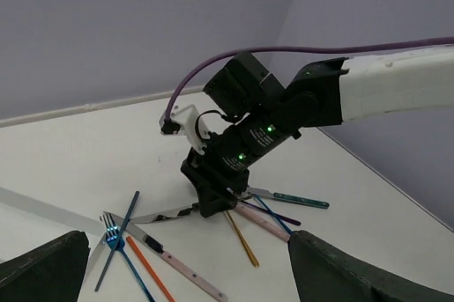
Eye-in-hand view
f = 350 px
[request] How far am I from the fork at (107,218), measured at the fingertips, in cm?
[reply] 41.4
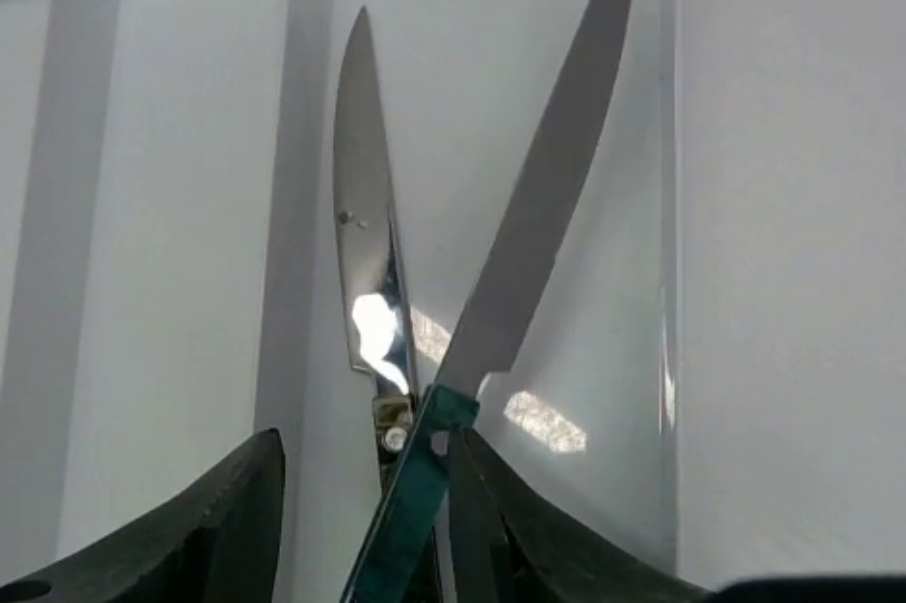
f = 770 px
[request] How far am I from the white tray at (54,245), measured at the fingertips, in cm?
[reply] 14.3
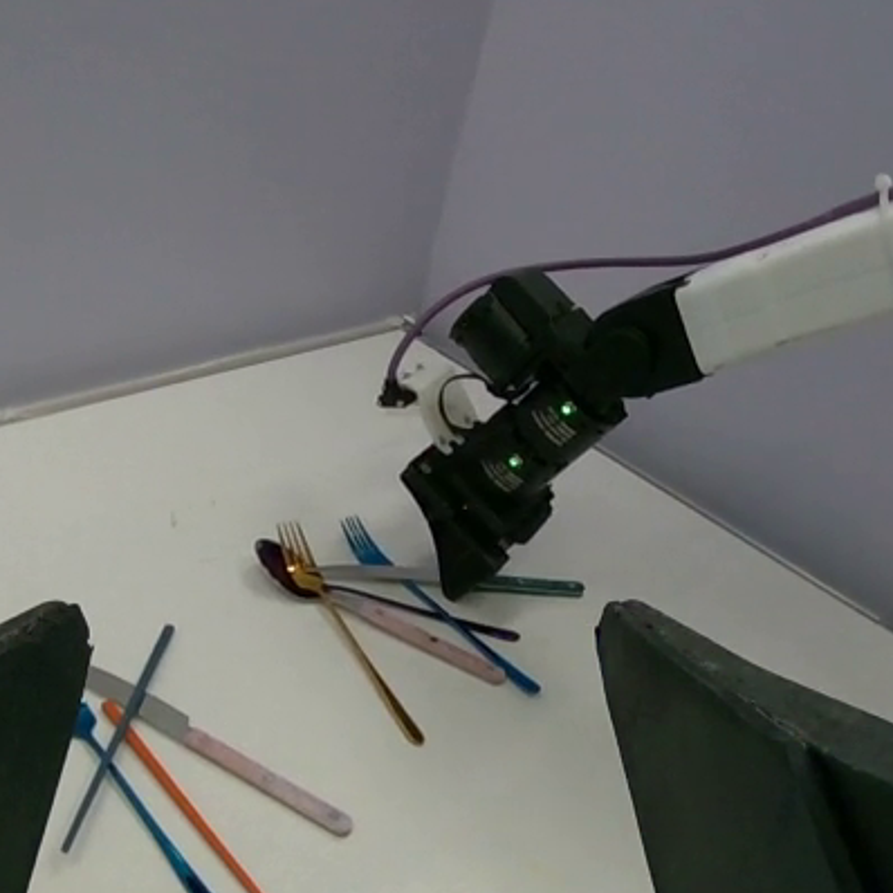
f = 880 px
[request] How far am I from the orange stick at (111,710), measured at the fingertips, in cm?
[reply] 44.3
